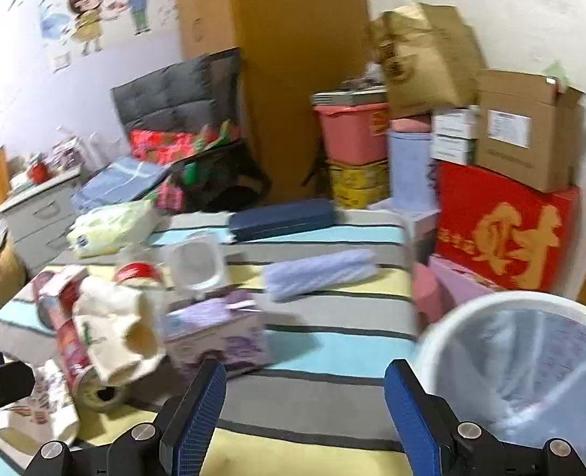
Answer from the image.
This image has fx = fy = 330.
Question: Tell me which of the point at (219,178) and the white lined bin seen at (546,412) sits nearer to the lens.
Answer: the white lined bin seen at (546,412)

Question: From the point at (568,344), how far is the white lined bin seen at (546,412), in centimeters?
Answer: 8.4 centimeters

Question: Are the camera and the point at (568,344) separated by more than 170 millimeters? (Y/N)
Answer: Y

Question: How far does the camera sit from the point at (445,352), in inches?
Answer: 8.5 inches

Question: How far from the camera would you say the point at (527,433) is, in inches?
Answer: 9.5 inches

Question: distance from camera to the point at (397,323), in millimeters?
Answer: 255 millimeters

